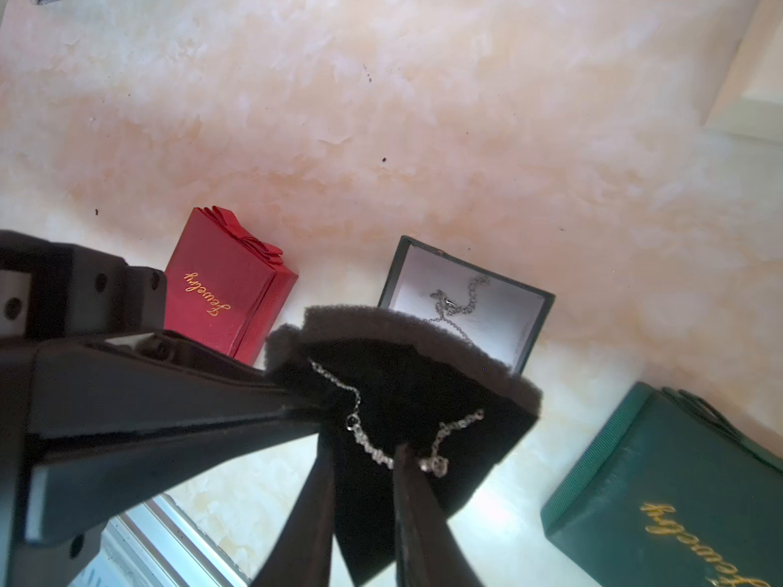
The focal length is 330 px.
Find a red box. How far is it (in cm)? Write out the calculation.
Position in the image: (230, 281)
Endpoints: (171, 257), (281, 308)
Apparent size = sqrt((281 - 171)^2 + (308 - 257)^2) = 121 px
Real size ≈ 8.7 cm
Distance = focal length * real size / apparent size = 330 * 8.7 / 121 = 23.7 cm
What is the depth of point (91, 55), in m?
0.34
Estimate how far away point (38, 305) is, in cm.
8.7
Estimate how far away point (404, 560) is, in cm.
6.9
